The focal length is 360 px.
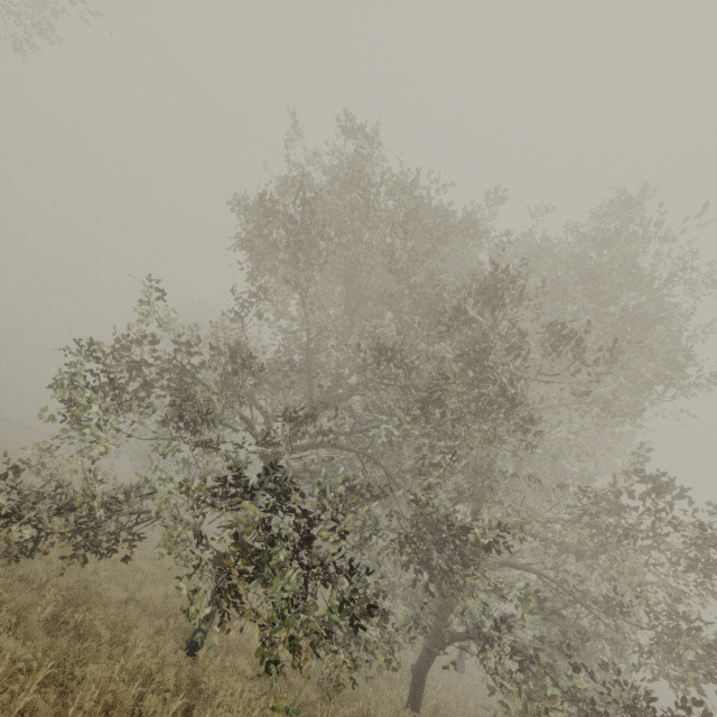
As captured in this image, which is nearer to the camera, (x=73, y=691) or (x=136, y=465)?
(x=73, y=691)

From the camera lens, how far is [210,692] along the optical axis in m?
6.54

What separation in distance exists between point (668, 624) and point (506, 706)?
415 centimetres

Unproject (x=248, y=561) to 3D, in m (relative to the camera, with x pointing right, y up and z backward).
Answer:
(-1.66, -3.05, -5.38)

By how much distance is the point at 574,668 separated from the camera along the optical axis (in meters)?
6.74

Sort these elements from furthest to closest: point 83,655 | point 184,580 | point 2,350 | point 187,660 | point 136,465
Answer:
point 2,350 → point 136,465 → point 184,580 → point 187,660 → point 83,655

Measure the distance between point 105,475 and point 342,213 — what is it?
9.34 meters

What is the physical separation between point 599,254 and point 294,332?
9.72m

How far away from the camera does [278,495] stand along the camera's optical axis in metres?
5.69

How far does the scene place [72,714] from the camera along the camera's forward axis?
4781mm

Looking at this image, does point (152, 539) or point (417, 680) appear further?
point (152, 539)

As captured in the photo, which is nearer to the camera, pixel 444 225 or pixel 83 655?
pixel 83 655

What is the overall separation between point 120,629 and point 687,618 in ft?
38.8

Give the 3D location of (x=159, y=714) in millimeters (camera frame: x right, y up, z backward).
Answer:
(-3079, -5507, -5551)

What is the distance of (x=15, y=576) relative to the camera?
7.97 metres

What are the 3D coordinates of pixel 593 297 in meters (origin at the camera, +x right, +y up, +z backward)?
(6.93, 1.80, -10.58)

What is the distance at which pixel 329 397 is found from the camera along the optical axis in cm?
1095

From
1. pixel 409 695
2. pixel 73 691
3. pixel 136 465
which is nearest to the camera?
pixel 73 691

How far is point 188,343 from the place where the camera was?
8430mm

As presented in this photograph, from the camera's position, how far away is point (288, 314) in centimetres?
901

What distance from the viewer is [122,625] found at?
7.78 metres
